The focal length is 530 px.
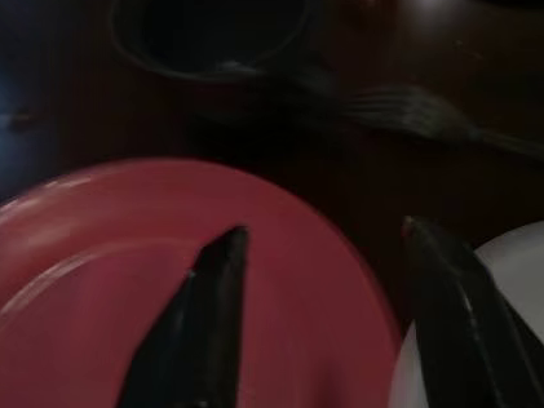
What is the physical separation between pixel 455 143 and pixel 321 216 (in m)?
0.083

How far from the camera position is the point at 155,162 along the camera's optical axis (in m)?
0.240

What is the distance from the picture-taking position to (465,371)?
0.074 meters

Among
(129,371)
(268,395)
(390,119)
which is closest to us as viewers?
(129,371)

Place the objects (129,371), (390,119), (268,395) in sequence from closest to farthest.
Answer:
(129,371)
(268,395)
(390,119)

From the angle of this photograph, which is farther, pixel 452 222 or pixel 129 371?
pixel 452 222

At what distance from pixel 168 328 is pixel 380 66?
238 mm

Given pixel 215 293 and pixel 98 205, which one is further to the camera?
pixel 98 205

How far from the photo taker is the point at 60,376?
0.210 m

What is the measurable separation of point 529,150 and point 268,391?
16.0cm

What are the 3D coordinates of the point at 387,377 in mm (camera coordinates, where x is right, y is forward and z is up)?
(38, 178, -57)

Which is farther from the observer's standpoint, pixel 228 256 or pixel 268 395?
pixel 268 395

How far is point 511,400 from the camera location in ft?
0.213

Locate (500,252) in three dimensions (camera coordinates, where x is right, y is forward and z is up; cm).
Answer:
(8.5, 19.8, -1.8)

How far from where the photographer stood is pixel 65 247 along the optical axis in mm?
239

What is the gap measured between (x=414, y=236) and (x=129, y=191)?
0.543 ft

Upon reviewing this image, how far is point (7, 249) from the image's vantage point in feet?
0.766

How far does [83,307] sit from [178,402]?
6.84 inches

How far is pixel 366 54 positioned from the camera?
29.1 centimetres

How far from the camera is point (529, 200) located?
0.760 ft

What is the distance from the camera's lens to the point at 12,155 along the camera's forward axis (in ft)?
0.911

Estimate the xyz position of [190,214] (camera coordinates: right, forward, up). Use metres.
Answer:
(-0.036, 0.235, -0.005)

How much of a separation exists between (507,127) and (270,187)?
121mm
